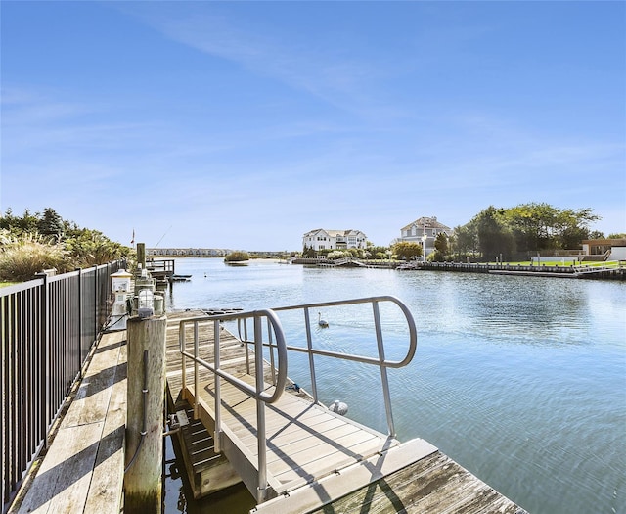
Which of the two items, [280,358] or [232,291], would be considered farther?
[232,291]

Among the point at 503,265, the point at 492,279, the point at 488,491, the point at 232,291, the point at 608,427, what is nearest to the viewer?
the point at 488,491

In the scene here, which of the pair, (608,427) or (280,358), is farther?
(608,427)

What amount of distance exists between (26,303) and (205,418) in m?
2.04

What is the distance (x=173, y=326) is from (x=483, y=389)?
7.85 m

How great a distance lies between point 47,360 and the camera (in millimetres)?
3115

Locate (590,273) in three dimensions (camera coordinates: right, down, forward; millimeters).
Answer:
(28588, 1714, 36906)

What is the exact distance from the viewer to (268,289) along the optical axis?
29.9 meters

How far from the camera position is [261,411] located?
2.39 m

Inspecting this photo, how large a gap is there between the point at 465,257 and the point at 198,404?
61.4 metres

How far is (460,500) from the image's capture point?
2213mm

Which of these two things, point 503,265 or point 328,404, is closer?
point 328,404

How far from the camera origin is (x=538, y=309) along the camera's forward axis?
61.1 ft

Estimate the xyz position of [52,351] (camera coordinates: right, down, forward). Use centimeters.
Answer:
(-243, 88, 334)

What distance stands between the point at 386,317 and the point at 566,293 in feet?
57.4

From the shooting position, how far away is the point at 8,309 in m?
2.19

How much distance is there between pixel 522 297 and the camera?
2370 centimetres

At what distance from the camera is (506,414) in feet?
21.4

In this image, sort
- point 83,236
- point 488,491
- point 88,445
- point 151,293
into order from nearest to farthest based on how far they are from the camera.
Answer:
point 488,491, point 88,445, point 151,293, point 83,236

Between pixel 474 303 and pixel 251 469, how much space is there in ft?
69.8

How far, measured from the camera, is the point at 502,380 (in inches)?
326

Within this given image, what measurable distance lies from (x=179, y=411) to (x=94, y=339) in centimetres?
294

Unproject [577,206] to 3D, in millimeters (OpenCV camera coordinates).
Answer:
(45407, -8729, 61438)
